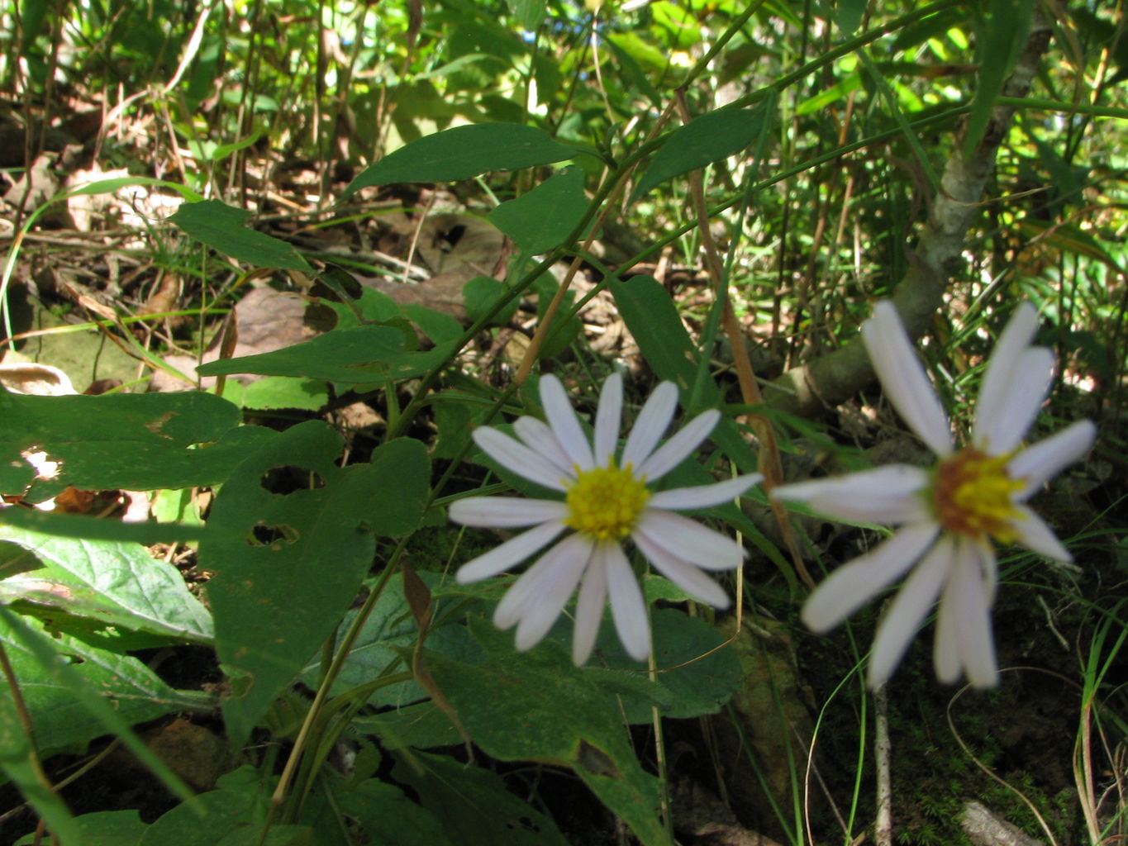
Find the real distance, not the image one, between the sunlit leaf at (x=465, y=154) and the green leaf at (x=299, y=554). Give it in centimeters. Digits only. 5.3
Which is at less depth: the green leaf at (x=299, y=554) or the sunlit leaf at (x=465, y=154)? green leaf
Work out which of the yellow flower center at (x=976, y=496) and pixel (x=163, y=590) is closer to the camera. yellow flower center at (x=976, y=496)
How far is the yellow flower center at (x=976, y=496) to pixel (x=163, y=590), in centimeters? Digits only. 12.1
Figure out whether the white petal at (x=905, y=377) or pixel (x=1067, y=682) is nearer the camera. white petal at (x=905, y=377)
Pixel (x=33, y=486) is how far from the camera, in centimeters? Digits only. 13.7
